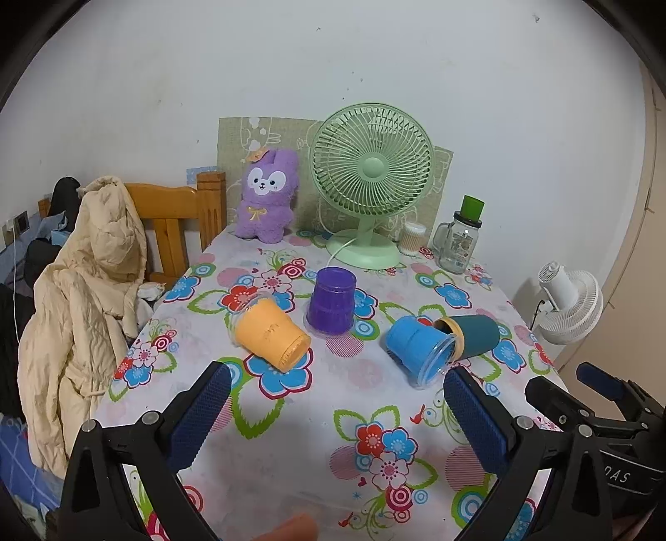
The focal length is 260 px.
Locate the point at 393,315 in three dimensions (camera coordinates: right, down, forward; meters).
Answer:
(0.097, 0.042, 0.415)

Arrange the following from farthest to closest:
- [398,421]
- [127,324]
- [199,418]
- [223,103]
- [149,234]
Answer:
1. [149,234]
2. [223,103]
3. [127,324]
4. [398,421]
5. [199,418]

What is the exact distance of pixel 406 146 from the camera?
0.365 metres

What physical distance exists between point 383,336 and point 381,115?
356mm

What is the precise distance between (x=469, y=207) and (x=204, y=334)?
577mm

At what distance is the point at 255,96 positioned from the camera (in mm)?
461

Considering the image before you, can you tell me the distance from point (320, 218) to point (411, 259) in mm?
254

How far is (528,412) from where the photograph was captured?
26.2 cm

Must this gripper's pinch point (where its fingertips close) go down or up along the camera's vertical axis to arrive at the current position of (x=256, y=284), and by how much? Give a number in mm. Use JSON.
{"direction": "up", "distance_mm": 45}

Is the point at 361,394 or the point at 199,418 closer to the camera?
the point at 199,418

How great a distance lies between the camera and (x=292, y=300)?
0.411m

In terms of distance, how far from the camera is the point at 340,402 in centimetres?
27.0

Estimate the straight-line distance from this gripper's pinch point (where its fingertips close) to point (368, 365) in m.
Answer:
0.205

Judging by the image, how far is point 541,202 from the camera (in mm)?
599

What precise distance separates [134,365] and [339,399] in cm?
26.8

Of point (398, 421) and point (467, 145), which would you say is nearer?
point (398, 421)

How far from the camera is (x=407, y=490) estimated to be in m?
0.187

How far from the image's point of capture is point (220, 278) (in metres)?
0.429

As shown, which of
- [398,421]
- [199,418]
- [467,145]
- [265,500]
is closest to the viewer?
[199,418]

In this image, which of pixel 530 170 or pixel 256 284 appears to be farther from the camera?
pixel 530 170

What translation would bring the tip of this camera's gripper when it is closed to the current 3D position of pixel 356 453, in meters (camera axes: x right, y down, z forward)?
(0.022, 0.130, 0.090)

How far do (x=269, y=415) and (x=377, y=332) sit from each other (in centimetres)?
20.0

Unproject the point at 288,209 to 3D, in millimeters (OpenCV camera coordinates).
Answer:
(-106, -185, 555)

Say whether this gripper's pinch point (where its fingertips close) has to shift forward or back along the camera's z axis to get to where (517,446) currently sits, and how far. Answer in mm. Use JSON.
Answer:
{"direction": "back", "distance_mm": 78}

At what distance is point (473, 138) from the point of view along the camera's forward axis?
0.515 m

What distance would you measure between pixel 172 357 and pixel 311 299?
0.679 feet

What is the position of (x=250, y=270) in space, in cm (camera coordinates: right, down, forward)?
(-16.0, -3.7, 46.3)
